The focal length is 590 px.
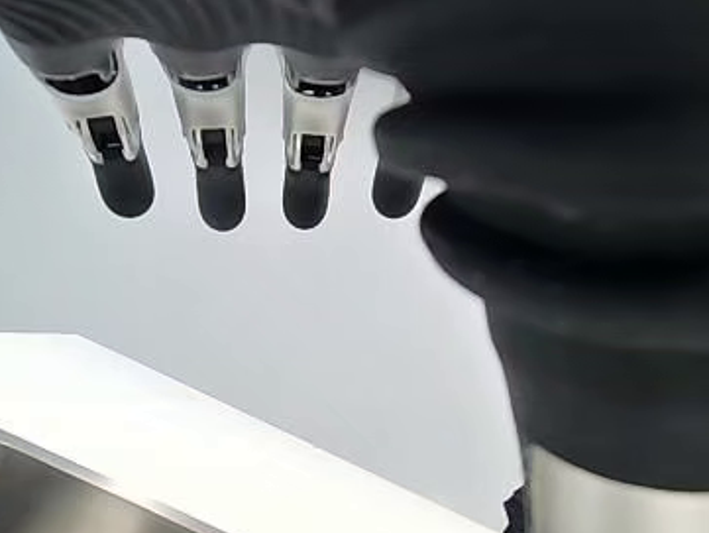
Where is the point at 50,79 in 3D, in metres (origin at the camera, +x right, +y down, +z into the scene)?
(-0.060, -0.037, 0.113)

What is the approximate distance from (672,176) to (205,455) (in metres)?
0.55

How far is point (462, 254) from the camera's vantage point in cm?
6.7

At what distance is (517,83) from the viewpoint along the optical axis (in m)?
0.06

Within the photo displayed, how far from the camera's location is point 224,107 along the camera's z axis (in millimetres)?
166

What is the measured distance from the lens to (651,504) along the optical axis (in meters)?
0.07

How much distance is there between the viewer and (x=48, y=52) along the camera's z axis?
0.309 ft

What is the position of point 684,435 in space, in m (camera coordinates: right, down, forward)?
(0.034, 0.017, 0.063)

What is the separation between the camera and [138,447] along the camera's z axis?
0.49 metres

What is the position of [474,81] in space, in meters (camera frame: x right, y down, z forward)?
(0.012, -0.018, 0.058)

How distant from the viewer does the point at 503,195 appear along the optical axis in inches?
2.36

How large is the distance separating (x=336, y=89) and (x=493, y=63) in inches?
4.01

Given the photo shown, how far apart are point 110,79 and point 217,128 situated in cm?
5.0

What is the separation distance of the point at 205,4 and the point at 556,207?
2.17 inches

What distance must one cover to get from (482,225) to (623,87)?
20mm

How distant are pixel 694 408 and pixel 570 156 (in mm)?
29

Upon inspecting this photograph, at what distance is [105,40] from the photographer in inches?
3.77

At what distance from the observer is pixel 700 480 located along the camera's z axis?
66mm
